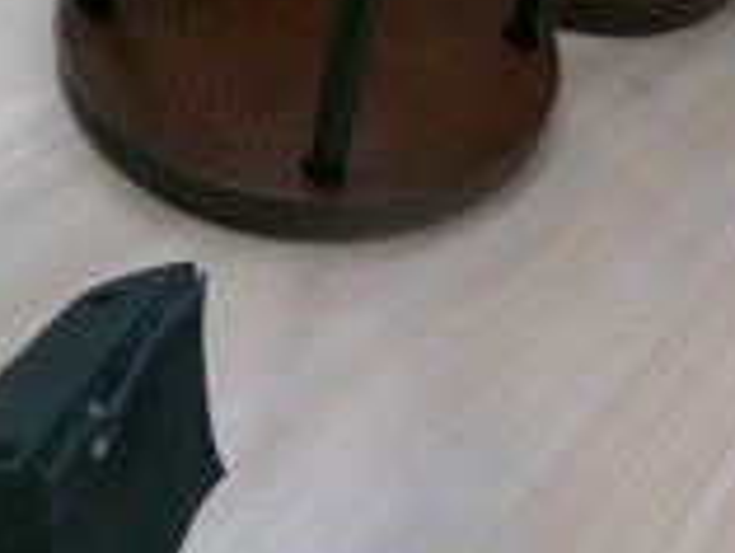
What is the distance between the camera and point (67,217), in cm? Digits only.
19.2

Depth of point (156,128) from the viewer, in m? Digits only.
0.194

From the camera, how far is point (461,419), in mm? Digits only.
176

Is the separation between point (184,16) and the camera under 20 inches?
yes

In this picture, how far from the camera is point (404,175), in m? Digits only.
0.196

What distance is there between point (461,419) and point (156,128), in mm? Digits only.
78

